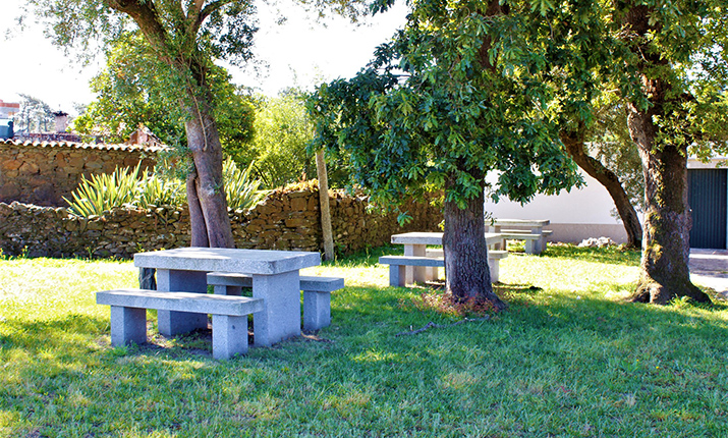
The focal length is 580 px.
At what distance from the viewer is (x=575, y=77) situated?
19.6 ft

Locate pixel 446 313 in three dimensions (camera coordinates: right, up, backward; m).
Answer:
(0.87, -1.00, -6.13)

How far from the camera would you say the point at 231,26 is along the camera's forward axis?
8547mm

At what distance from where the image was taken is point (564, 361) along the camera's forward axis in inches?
177

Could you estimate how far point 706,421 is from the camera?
3357 mm

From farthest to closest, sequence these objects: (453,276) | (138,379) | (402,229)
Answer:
(402,229) → (453,276) → (138,379)

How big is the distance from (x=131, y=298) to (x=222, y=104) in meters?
3.39

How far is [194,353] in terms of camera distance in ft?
15.5

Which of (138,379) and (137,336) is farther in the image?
(137,336)

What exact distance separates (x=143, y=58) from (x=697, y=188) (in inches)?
536

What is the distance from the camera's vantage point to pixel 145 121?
23250mm

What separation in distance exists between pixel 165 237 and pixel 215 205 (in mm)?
4067

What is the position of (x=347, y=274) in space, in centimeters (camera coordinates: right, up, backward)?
(-26, -90, -941)

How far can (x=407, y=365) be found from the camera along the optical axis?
4367mm

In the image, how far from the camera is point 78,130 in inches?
1022

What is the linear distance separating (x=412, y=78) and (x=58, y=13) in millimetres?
5198

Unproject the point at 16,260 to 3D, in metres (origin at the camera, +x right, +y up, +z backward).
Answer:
(-6.12, -0.73, -10.21)

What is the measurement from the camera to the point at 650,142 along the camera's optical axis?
23.3 ft

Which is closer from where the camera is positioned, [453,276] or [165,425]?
[165,425]

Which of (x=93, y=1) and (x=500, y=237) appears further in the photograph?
(x=500, y=237)

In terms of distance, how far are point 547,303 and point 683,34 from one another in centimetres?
322

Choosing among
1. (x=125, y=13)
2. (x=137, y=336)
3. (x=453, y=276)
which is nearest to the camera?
(x=137, y=336)

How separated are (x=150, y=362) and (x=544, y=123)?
172 inches
